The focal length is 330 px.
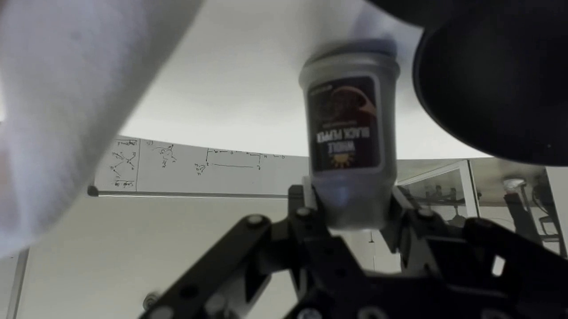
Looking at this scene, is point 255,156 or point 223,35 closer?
point 223,35

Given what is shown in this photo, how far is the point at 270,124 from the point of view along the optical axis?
0.723 feet

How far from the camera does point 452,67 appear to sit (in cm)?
11.6

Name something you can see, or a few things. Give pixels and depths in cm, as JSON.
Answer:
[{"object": "bottle", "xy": [350, 133], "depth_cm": 13.5}, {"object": "whiteboard", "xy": [230, 179], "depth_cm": 137.8}]

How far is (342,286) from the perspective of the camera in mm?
82

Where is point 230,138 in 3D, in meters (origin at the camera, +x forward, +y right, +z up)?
(0.246, -0.040, 0.016)

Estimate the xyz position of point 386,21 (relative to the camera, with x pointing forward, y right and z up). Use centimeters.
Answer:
(12.2, 3.9, 5.2)

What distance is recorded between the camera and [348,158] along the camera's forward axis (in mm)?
135

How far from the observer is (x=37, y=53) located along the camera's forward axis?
0.199 feet

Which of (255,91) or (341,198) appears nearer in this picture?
(341,198)

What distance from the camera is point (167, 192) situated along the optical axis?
1312mm

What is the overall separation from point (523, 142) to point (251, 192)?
1273 mm

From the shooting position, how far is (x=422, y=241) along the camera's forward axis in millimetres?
107

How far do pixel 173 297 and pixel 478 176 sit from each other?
400.4 centimetres

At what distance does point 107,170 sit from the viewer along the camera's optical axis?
128.3 centimetres

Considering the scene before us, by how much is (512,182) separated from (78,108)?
441.9 cm

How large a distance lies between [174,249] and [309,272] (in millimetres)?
1281

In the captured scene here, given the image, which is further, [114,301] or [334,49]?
[114,301]
